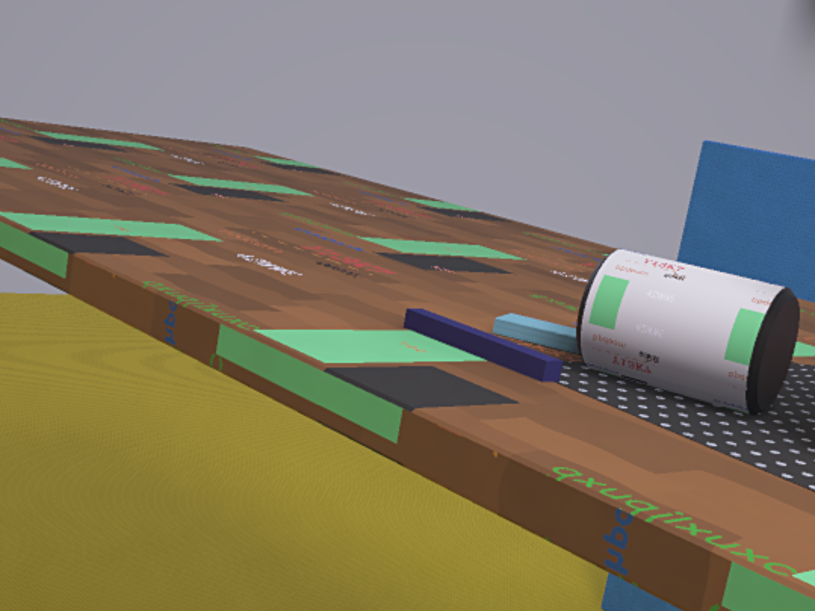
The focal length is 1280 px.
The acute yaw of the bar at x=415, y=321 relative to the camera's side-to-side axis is 50 degrees.
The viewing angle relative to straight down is 80 degrees.
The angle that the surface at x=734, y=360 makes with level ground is 83 degrees.
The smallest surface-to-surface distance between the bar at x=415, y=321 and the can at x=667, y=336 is 1.1 inches.
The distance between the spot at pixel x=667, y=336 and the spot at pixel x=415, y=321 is 6.4 inches.
